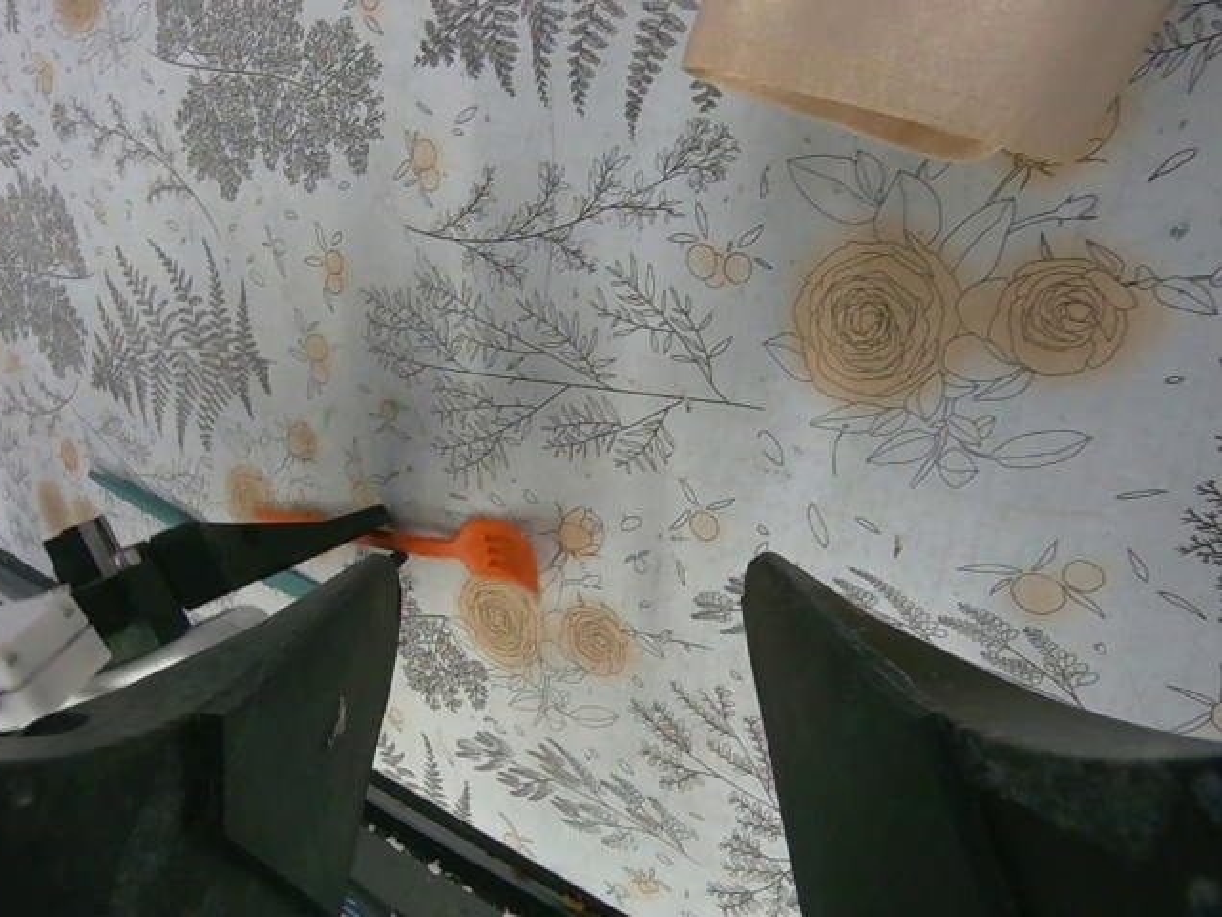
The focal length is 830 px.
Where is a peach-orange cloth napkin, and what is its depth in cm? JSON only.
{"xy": [963, 77], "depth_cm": 16.4}
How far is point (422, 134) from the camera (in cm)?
26.7
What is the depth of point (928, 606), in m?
0.22
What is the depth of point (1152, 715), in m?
0.19
